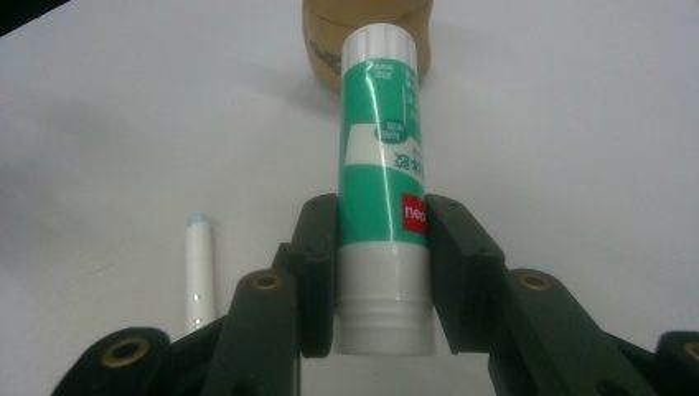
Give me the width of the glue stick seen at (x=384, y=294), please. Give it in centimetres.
2.0
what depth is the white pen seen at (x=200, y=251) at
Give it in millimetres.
175
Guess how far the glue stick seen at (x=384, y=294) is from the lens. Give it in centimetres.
7.4
